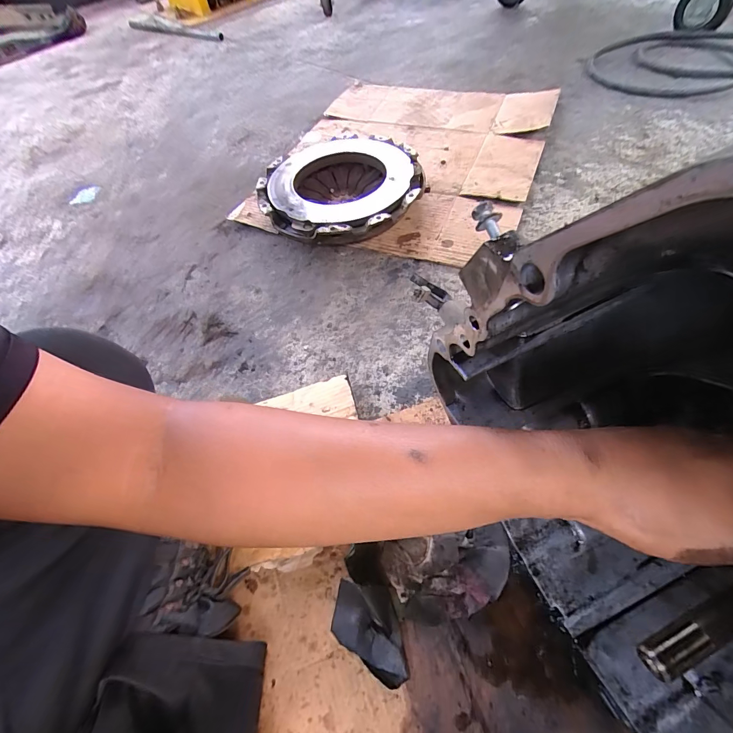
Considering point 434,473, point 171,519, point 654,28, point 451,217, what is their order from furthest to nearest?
1. point 654,28
2. point 451,217
3. point 171,519
4. point 434,473

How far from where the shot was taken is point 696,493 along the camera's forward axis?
159mm

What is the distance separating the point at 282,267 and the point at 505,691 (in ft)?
2.055

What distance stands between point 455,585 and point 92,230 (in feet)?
3.124

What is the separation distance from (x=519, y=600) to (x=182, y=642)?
0.308 meters

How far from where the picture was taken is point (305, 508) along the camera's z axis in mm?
199

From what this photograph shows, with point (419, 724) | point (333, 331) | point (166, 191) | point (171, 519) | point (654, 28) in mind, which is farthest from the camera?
point (654, 28)

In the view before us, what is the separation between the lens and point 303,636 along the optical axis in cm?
34.5

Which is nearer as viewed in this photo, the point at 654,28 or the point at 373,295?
the point at 373,295

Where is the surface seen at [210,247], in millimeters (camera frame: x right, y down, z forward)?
(-308, -236, 698)

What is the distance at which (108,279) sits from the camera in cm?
67.1

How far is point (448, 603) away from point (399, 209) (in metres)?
0.566

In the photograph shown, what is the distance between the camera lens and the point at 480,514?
18.4cm

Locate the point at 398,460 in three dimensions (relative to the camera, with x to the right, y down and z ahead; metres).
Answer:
(0.017, 0.051, 0.192)

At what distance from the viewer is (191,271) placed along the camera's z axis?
654 mm

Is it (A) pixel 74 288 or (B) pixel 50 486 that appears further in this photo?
(A) pixel 74 288

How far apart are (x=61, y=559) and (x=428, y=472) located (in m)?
0.252

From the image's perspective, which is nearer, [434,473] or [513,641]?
[434,473]

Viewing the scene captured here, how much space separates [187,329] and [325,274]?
0.247 meters

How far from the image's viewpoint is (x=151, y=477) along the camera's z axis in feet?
0.693

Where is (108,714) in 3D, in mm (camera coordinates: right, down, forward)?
(-194, 261, 265)

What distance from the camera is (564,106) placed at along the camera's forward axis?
0.827 meters

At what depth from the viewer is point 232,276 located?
0.635 meters
